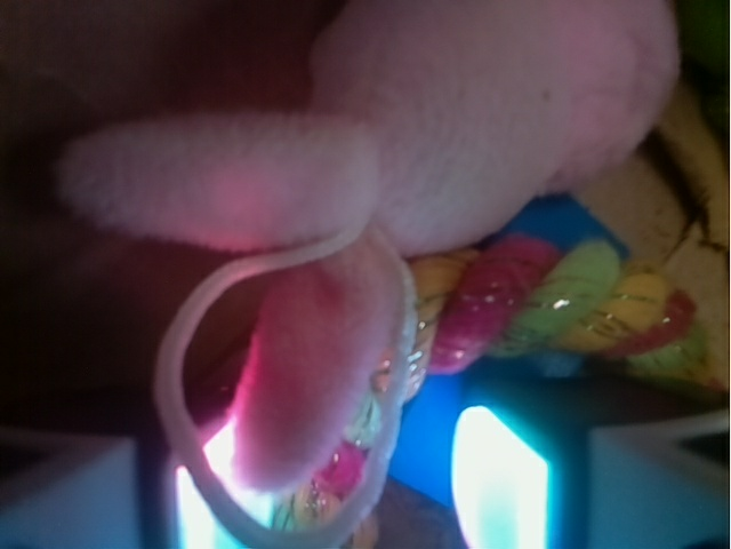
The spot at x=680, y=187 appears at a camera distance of 8.4 centimetres.
